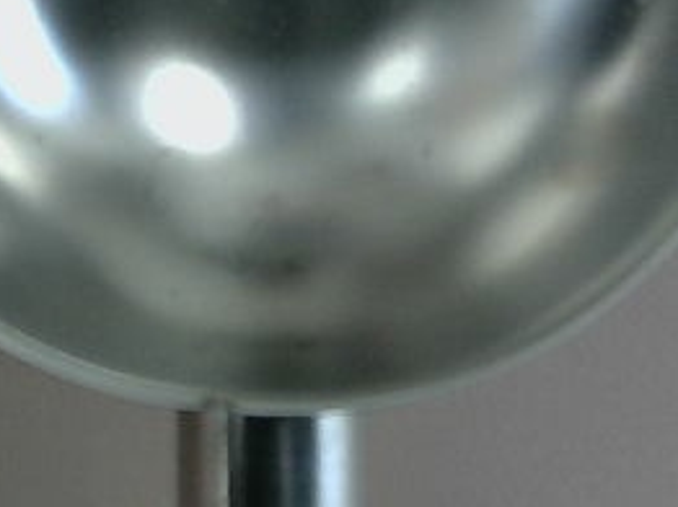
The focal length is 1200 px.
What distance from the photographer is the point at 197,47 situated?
0.134 meters

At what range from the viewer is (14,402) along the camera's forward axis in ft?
0.729

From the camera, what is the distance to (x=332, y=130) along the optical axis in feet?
0.451

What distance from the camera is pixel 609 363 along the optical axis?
0.858 feet

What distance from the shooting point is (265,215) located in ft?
0.437

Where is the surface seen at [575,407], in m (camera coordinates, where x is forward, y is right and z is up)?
(0.263, 0.048, -0.031)

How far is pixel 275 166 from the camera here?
0.441 feet

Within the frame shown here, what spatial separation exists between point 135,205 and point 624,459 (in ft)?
0.565

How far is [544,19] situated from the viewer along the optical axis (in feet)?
0.472

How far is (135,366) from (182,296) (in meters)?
0.011

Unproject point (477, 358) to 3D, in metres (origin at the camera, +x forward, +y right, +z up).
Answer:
(0.138, 0.015, -0.011)

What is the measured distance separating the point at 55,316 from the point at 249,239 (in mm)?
23

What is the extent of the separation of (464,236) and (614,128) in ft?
0.075

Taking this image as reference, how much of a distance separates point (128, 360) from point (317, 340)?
20 mm

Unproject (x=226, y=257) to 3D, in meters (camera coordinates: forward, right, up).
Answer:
(0.130, -0.012, 0.000)

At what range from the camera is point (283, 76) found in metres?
0.137

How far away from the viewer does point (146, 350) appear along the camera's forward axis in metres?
0.121

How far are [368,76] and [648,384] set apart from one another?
0.487ft

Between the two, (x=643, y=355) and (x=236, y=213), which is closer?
(x=236, y=213)

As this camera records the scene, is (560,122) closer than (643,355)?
Yes
